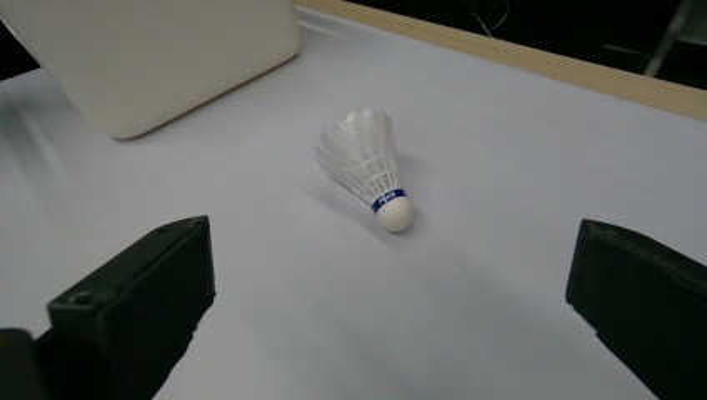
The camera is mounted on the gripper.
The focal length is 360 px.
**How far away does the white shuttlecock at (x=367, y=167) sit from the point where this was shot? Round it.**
The camera sees the white shuttlecock at (x=367, y=167) at a depth of 9 inches.

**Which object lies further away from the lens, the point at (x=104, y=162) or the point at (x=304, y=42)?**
Of the point at (x=104, y=162) and the point at (x=304, y=42), the one with the larger depth is the point at (x=304, y=42).

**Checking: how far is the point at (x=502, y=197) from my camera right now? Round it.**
The camera depth at the point at (x=502, y=197) is 10 inches.

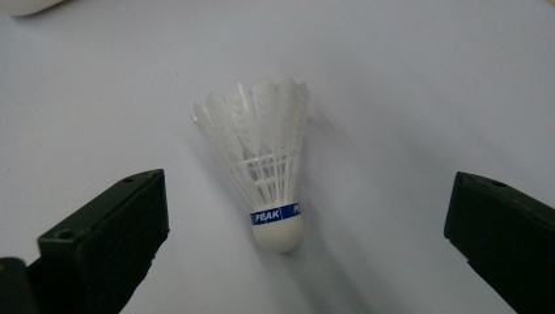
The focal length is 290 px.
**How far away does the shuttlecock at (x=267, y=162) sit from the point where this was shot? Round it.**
The camera sees the shuttlecock at (x=267, y=162) at a depth of 5 inches.

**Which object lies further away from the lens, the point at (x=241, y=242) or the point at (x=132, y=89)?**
Of the point at (x=241, y=242) and the point at (x=132, y=89), the one with the larger depth is the point at (x=132, y=89).

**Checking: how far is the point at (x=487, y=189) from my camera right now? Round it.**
The camera depth at the point at (x=487, y=189) is 3 inches.

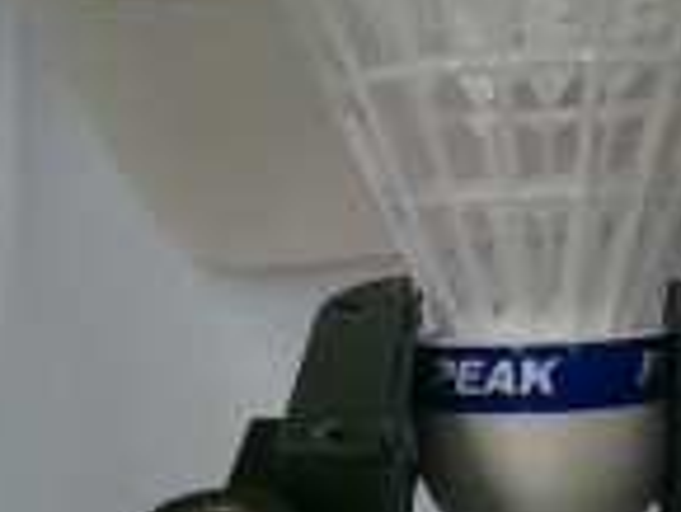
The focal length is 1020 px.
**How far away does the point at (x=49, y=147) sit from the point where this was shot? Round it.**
The camera sees the point at (x=49, y=147) at a depth of 13 inches.

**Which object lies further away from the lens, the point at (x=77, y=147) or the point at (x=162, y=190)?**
Of the point at (x=77, y=147) and the point at (x=162, y=190), the one with the larger depth is the point at (x=77, y=147).

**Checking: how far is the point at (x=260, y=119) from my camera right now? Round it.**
The camera depth at the point at (x=260, y=119) is 9 inches.

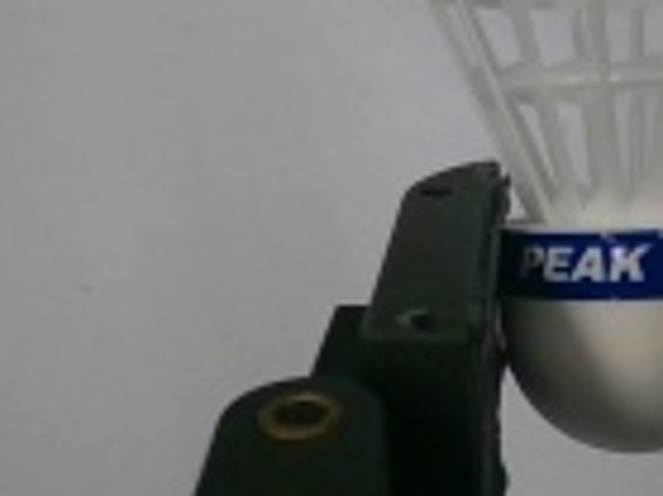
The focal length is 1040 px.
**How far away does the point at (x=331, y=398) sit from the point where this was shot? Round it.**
The camera sees the point at (x=331, y=398) at a depth of 3 inches.

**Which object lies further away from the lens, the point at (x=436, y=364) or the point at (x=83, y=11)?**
Of the point at (x=436, y=364) and the point at (x=83, y=11), the one with the larger depth is the point at (x=83, y=11).

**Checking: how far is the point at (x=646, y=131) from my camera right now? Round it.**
The camera depth at the point at (x=646, y=131) is 3 inches.

